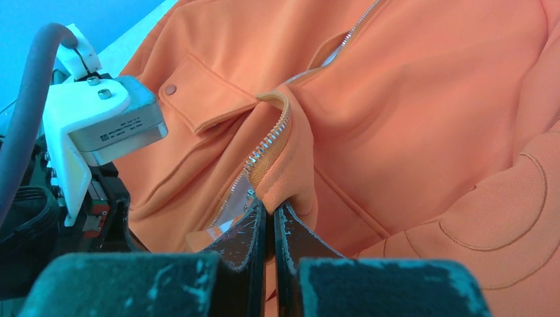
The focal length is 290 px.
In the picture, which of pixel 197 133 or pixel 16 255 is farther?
pixel 197 133

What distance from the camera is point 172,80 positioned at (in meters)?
0.382

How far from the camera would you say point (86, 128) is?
125mm

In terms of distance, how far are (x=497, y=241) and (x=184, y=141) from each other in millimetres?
303

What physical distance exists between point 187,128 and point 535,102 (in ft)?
1.068

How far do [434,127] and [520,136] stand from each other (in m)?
0.058

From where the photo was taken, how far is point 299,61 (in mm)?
321

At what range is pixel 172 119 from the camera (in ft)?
1.197

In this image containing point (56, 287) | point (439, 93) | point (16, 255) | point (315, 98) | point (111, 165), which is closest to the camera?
point (56, 287)

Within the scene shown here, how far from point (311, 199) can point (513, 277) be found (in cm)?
13.9

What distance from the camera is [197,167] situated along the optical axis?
0.923ft

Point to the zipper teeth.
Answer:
[264,146]

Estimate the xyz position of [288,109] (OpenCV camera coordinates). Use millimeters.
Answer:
(4, -24, 136)

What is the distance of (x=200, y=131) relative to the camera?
0.315 m

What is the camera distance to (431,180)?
22.3 cm

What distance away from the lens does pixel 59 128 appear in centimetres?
12.0

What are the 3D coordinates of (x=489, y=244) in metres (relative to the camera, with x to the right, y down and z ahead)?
(0.130, 0.052, 0.175)

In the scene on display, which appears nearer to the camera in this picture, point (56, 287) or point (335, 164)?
point (56, 287)
